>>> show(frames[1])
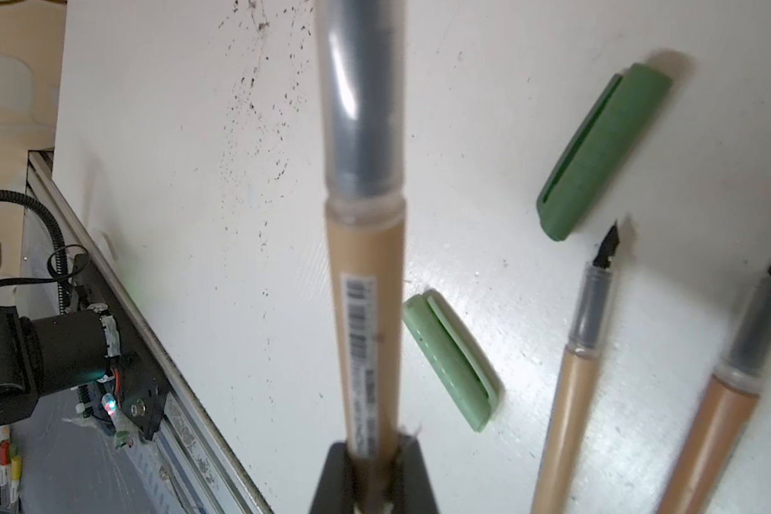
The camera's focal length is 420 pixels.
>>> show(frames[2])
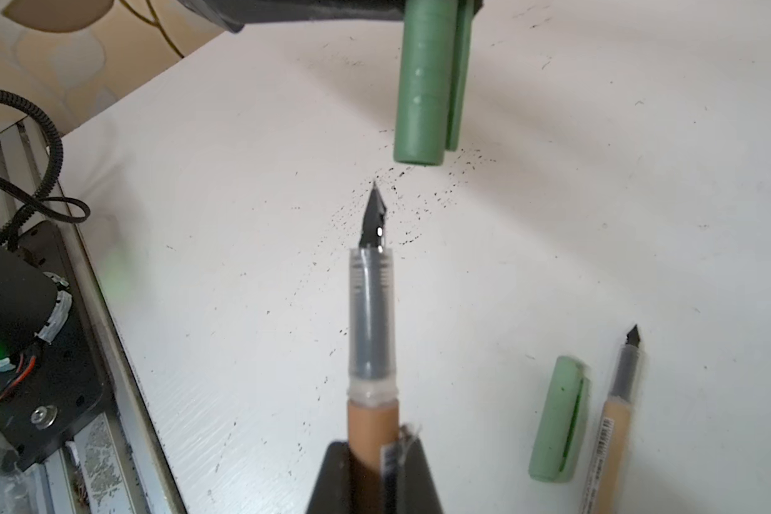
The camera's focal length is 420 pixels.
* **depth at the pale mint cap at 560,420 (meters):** 0.206
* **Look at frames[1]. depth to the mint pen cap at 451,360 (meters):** 0.179
